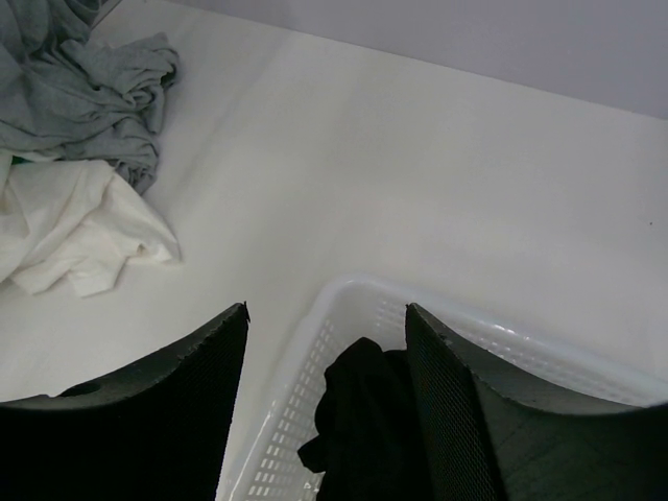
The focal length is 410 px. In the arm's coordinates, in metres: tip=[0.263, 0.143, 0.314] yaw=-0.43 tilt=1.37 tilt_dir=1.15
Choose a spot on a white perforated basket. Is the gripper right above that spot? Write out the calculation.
White perforated basket: at (356, 307)
Where the gripper would land: (337, 405)
Gap right in the picture ≈ 0.019 m
Gap up in the picture ≈ 0.087 m
Picture right, in the arm's axes = (cos(yaw), sin(yaw)) = (cos(-0.43), sin(-0.43)) = (0.909, -0.417)
Picture up, in the arm's axes = (-sin(yaw), cos(yaw)) = (0.417, 0.909)
Move = gap right × picture right + gap up × picture up = 0.019 × (0.909, -0.417) + 0.087 × (0.417, 0.909) = (0.054, 0.071) m
Goal = tip + move = (0.263, 0.143) + (0.054, 0.071) = (0.317, 0.214) m
Length of the move = √(0.054² + 0.071²) = 0.089 m
Lined up (within 0.02 m)? 0.089 ≥ 0.02, so no
